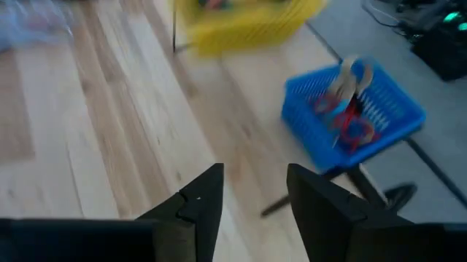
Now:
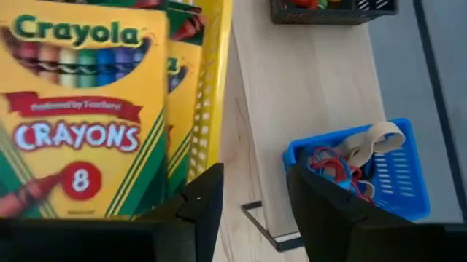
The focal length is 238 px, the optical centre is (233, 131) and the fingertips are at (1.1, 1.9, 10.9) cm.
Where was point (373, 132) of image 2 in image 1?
[345, 68]
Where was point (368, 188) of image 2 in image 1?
[366, 127]
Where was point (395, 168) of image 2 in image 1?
[379, 100]
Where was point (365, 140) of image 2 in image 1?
[345, 80]
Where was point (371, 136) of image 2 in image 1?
[346, 72]
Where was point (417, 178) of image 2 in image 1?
[402, 100]
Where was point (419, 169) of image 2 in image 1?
[399, 90]
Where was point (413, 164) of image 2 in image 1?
[393, 92]
